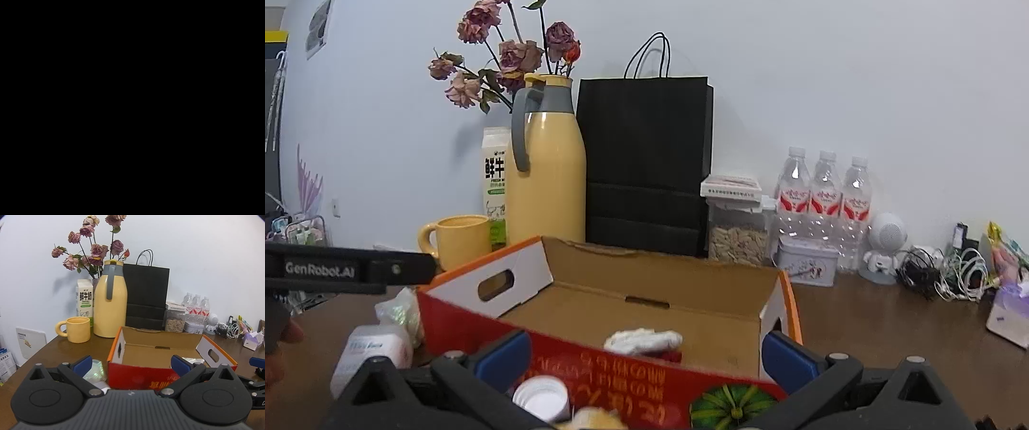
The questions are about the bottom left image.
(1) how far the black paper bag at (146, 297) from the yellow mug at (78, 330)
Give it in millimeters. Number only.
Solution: 356
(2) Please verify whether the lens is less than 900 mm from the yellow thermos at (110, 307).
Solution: Yep.
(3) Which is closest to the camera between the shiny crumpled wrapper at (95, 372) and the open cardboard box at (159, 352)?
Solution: shiny crumpled wrapper
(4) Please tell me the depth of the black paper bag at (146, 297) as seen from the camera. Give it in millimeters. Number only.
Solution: 595
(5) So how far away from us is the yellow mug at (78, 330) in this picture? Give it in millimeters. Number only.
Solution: 412
